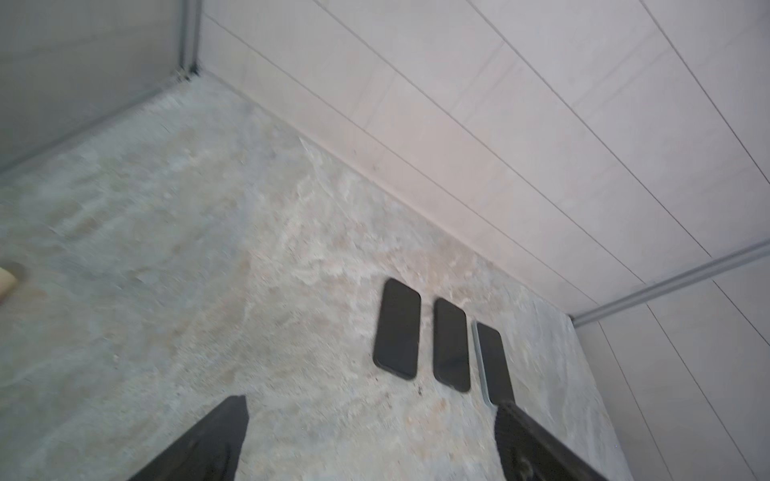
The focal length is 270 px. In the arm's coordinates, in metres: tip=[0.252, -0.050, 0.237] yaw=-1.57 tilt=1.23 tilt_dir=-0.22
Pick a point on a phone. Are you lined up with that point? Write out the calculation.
Phone: pixel (397, 341)
Where the gripper would land if lowered vertically: (235, 470)
Error right in the image ≈ 0.185 m
Error up in the image ≈ 0.151 m
Image right, in the arm's axes = (cos(yaw), sin(yaw)) = (cos(-1.57), sin(-1.57)) = (0.001, -1.000)
Image up, in the arm's axes = (-sin(yaw), cos(yaw)) = (1.000, 0.001)
Move = error right × image right + error up × image up = 0.185 × (0.001, -1.000) + 0.151 × (1.000, 0.001) = (0.151, -0.185) m
Goal = tip + move = (0.252, -0.050) + (0.151, -0.185) = (0.403, -0.235) m
Length of the move = √(0.151² + (-0.185)²) = 0.239 m
Lined up (within 0.02 m)? 0.239 ≥ 0.02, so no
